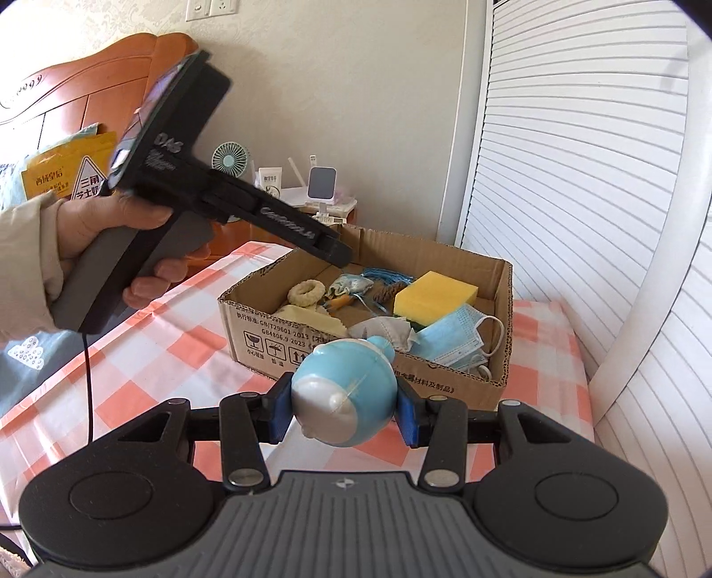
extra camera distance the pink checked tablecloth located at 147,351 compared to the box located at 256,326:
47 mm
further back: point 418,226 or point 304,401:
point 418,226
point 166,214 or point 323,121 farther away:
point 323,121
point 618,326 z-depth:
314 mm
